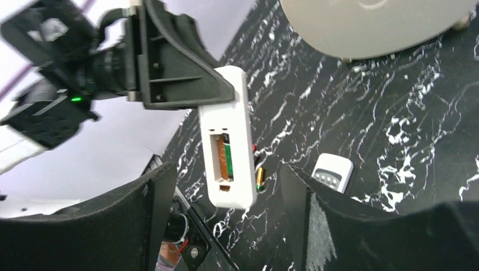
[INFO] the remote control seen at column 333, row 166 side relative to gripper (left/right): right
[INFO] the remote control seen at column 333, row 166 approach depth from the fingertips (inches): 4.8
